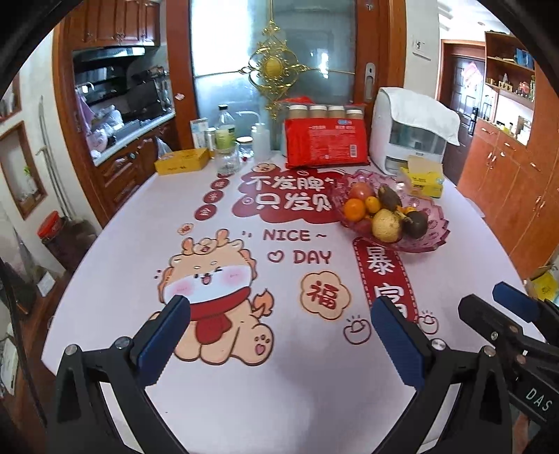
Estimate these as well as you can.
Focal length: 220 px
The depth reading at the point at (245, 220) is 46.4 centimetres.
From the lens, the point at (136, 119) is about 148.7 centimetres away.
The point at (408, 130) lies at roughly 52.0 centimetres from the camera.
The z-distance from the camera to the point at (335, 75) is 59.7 centimetres.
